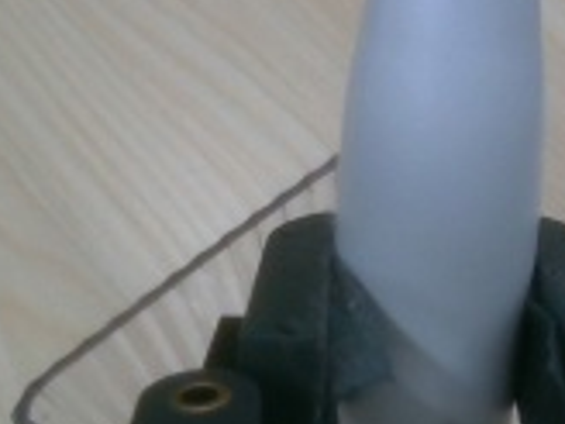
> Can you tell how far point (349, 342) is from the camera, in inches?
3.5 in
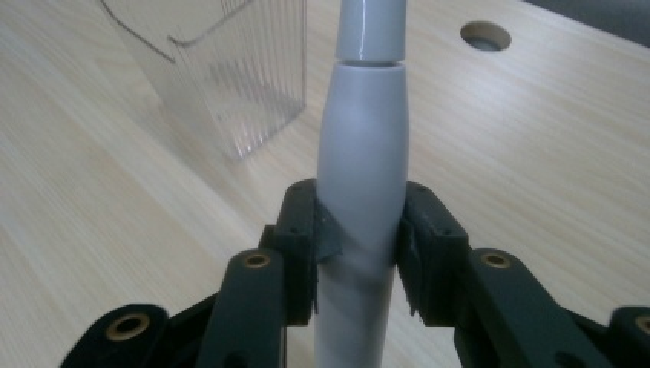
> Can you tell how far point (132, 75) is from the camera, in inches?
11.9 in
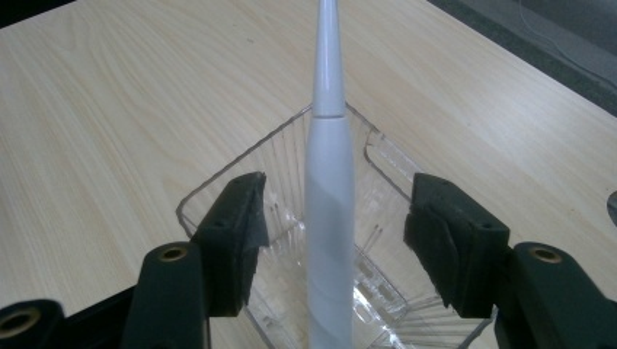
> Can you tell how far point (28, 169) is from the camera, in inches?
10.2 in
